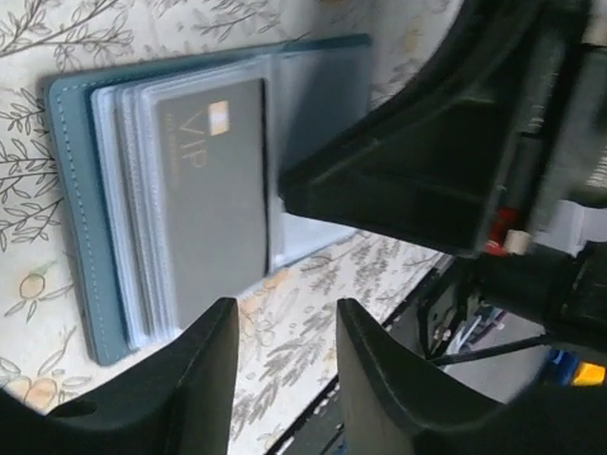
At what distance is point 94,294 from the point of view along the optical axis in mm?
182

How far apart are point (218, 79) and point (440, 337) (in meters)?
0.310

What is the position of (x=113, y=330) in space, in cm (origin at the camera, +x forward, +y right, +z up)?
(19.2, -6.8, -3.7)

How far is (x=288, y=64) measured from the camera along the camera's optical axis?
0.706ft

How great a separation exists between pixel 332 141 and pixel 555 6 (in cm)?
9.4

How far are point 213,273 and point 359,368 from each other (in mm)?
120

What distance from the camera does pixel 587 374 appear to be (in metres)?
0.821

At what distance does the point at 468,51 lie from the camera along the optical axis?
0.704 ft

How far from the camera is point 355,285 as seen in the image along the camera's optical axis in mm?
328

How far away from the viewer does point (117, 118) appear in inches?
6.48

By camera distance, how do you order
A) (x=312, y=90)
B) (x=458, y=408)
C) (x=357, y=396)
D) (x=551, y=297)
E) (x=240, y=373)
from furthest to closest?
(x=551, y=297), (x=240, y=373), (x=312, y=90), (x=357, y=396), (x=458, y=408)

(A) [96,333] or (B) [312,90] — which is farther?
(B) [312,90]

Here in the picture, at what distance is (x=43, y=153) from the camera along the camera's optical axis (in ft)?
0.531

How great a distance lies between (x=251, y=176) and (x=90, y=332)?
0.082m

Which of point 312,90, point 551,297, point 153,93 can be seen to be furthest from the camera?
point 551,297

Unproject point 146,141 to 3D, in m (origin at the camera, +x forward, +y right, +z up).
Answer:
(0.167, -0.048, 0.026)

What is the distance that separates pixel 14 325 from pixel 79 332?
0.93 inches

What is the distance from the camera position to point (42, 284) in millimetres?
174

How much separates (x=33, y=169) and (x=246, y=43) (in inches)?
3.64

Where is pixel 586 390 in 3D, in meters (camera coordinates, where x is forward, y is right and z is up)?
(0.035, 0.018, -0.010)

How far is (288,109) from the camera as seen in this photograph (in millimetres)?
220

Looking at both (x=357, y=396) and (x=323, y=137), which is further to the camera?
(x=323, y=137)

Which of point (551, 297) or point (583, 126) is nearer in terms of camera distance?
point (583, 126)
